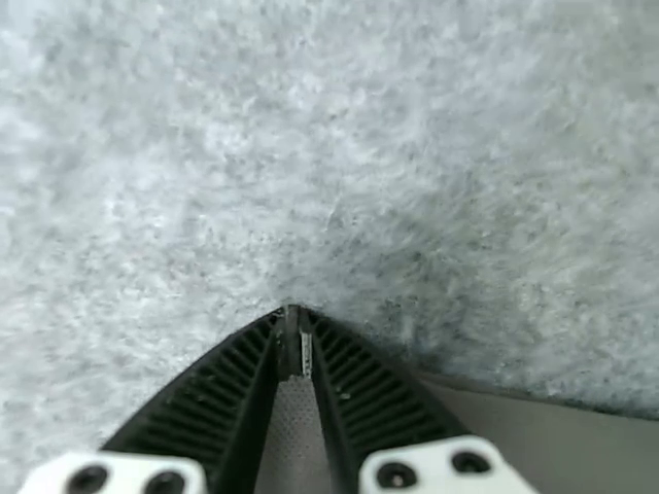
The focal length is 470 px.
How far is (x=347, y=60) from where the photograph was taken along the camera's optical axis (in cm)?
9.4

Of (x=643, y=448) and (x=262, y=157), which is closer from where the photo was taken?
(x=262, y=157)

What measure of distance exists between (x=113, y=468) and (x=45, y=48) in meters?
0.079

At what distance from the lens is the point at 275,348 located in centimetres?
11.4

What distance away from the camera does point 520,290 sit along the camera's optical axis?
115 mm

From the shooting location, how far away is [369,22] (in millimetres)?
91

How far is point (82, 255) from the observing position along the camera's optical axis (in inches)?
4.34

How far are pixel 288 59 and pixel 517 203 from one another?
59 mm

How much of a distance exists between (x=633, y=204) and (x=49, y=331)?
143mm

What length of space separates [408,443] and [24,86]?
3.98 inches

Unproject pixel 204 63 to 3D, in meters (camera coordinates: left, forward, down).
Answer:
(0.023, 0.094, -0.036)

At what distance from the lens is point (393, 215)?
107 mm

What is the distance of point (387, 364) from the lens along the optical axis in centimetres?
10.2

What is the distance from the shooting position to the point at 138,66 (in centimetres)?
9.4

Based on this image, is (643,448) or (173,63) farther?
(643,448)

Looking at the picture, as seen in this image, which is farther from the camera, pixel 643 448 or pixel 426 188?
pixel 643 448

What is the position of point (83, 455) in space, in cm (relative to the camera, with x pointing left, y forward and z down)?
(3.7, 7.5, 3.4)

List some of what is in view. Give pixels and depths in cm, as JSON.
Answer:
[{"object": "olive shirt", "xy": [556, 443], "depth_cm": 12.8}]
